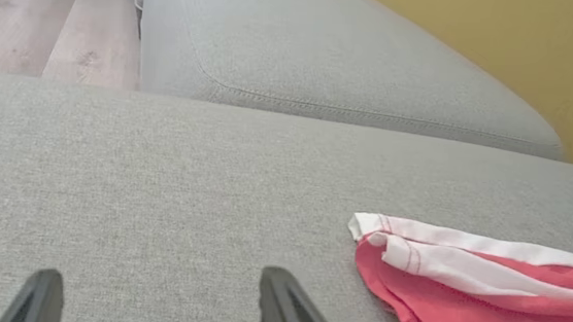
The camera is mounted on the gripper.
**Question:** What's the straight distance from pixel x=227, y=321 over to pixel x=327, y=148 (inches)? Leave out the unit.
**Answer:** 8.6

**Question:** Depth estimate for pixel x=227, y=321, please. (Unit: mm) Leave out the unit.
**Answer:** 215

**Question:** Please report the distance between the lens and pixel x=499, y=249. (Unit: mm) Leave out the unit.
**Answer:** 302

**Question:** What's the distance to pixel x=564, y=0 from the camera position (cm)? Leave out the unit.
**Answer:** 95.2

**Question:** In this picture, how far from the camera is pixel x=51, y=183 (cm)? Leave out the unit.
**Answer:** 26.1

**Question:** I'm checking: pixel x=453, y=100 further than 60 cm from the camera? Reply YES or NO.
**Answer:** YES

